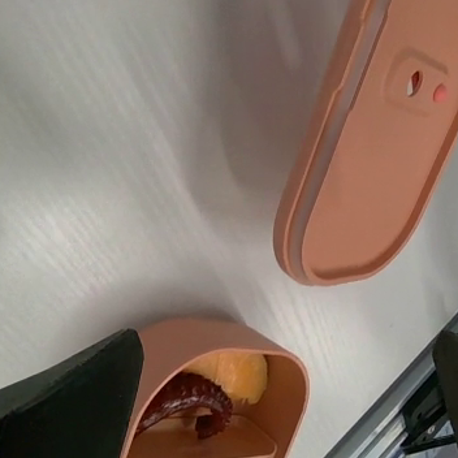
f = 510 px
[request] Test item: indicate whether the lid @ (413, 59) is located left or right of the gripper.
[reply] right
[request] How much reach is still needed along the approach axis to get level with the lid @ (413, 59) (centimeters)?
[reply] 10.4 centimetres
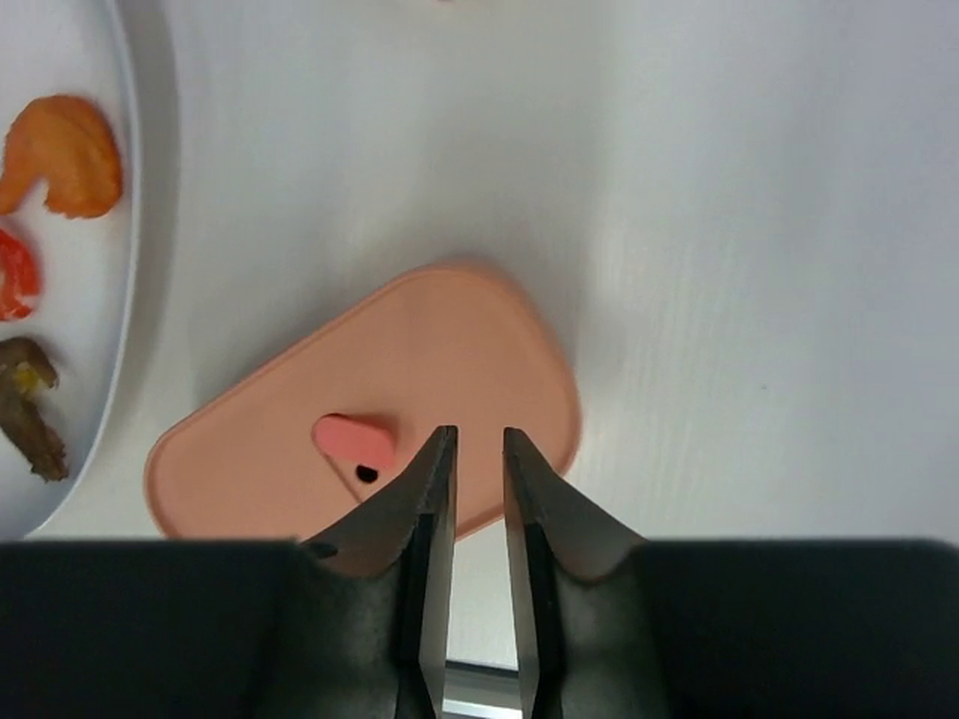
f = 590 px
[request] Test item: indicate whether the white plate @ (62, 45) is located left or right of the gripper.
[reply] left
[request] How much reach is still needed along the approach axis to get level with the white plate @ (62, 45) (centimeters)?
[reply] 17.7 centimetres
